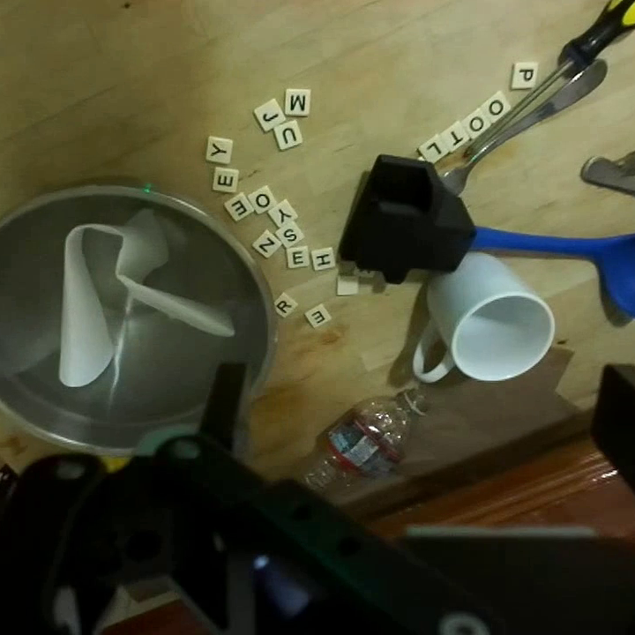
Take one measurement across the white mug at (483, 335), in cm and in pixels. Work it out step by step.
Actual size ≈ 10.6 cm
Edges: (483, 253), (483, 380)
Apparent size = 380 - 253 = 127 px
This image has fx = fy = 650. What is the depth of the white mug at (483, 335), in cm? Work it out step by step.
Depth = focal length × actual size / apparent size = 650 × 10.6 / 127 = 54.3 cm
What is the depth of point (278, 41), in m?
0.465
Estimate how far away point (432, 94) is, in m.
0.497
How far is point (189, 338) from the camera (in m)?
0.538
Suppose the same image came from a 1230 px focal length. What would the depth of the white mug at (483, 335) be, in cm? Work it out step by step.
Depth = focal length × actual size / apparent size = 1230 × 10.6 / 127 = 102.7 cm
